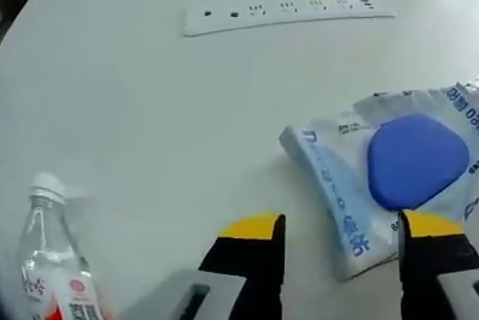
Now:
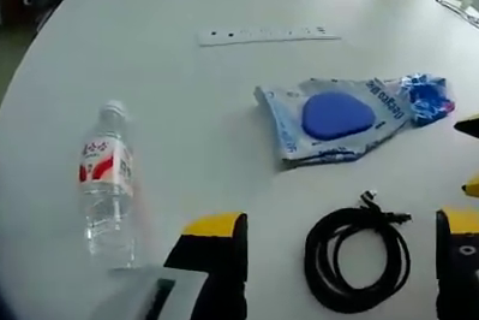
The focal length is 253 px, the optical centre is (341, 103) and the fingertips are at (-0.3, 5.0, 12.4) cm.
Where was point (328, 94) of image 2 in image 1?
[402, 120]
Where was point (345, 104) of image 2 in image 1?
[426, 133]
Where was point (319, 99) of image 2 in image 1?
[391, 130]
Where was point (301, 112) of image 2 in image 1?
[365, 159]
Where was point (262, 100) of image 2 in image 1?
[294, 154]
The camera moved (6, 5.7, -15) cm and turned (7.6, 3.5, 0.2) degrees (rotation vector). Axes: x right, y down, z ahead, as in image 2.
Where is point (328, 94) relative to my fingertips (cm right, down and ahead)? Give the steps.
In image 1: (402, 120)
Lens distortion: small
With the camera's turn undone = (402, 120) rotated by (-7.6, -3.5, -0.2) degrees = (387, 154)
Disparity in y = 154 - 94 = 60 px
Pixels from centre = 154 - 103 = 51 px
Depth = (focal length * move down - pixels from centre * move ahead) / disparity = (253 * 5.7 - 51 * (-15)) / 60 = (1442.1 - (-765)) / 60 = 2207.1 / 60 = 36.8 cm
Right of the camera = (x - centre x) * depth / focal length = (328 - 341) * 36.8 / 253 = -1.9 cm
Down from the camera = (y - centre y) * depth / focal length = (94 - 103) * 36.8 / 253 = -1.3 cm
From the fingertips = (right, down, depth) - fingertips = (-1.9, -1.3, 36.8) - (-0.3, 5.0, 12.4) = (-1.6, -6.3, 24.4) cm
Between the fingers? no
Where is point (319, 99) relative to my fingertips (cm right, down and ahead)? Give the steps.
In image 1: (391, 130)
Lens distortion: small
With the camera's turn undone = (391, 130) rotated by (-7.6, -3.5, -0.2) degrees = (376, 164)
Disparity in y = 164 - 99 = 65 px
Pixels from centre = 164 - 103 = 61 px
Depth = (focal length * move down - pixels from centre * move ahead) / disparity = (253 * 5.7 - 61 * (-15)) / 65 = (1442.1 - (-915)) / 65 = 2357.1 / 65 = 36.3 cm
Right of the camera = (x - centre x) * depth / focal length = (319 - 341) * 36.3 / 253 = -3.2 cm
Down from the camera = (y - centre y) * depth / focal length = (99 - 103) * 36.3 / 253 = -0.6 cm
From the fingertips = (right, down, depth) - fingertips = (-3.2, -0.6, 36.3) - (-0.3, 5.0, 12.4) = (-2.9, -5.6, 23.9) cm
Between the fingers? no
